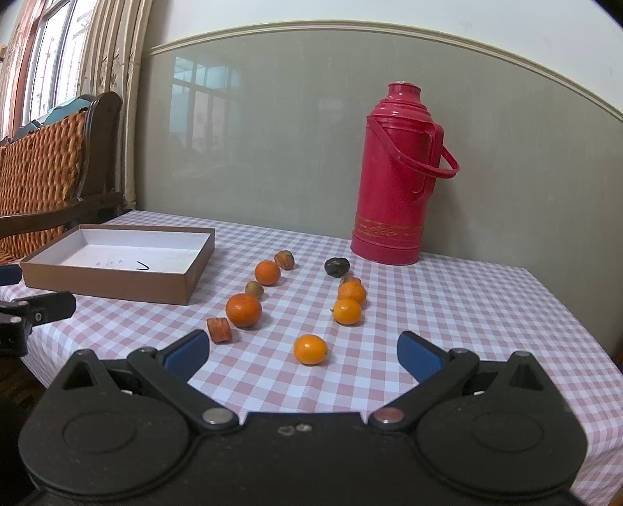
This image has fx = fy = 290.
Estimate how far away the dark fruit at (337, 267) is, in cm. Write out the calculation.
True size ≈ 4.2 cm
Endpoints: (324, 267), (349, 267)
Size in the image = 349 − 324 = 25 px
Distance from the camera = focal length × true size / size in the image = 290 × 4.2 / 25 = 48.7 cm
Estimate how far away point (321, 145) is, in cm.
65.4
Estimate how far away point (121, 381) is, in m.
0.075
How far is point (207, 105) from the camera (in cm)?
68.2
